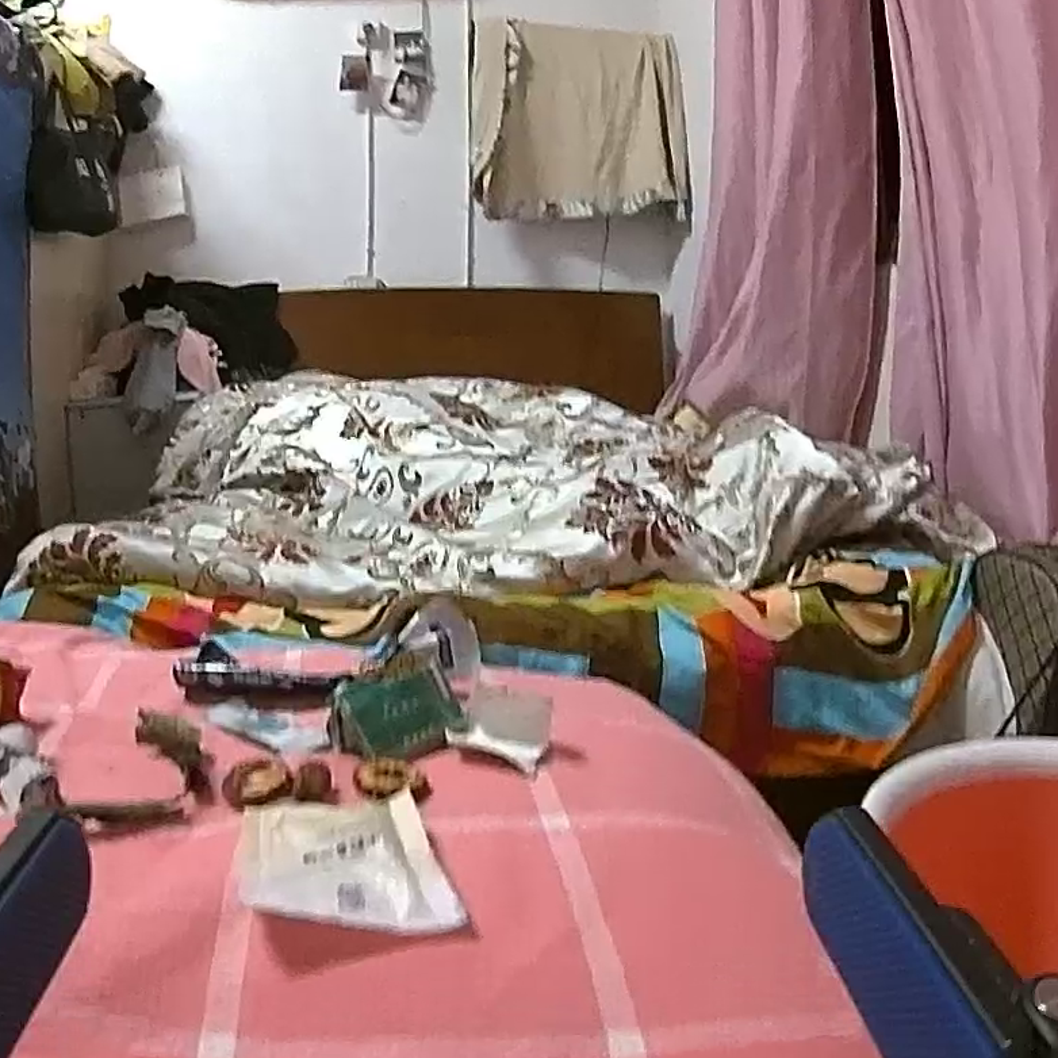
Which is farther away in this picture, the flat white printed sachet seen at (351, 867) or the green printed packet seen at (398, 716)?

Probably the green printed packet.

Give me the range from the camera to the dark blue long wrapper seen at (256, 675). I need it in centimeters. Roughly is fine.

The depth is 40 cm.

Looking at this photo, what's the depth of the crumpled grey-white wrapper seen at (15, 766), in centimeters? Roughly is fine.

29 cm or so.

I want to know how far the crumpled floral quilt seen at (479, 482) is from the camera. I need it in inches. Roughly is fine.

Somewhere near 47 in.

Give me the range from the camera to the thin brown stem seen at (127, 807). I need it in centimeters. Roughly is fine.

Maybe 28 cm.

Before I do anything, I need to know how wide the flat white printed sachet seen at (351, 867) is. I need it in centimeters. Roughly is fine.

6 cm

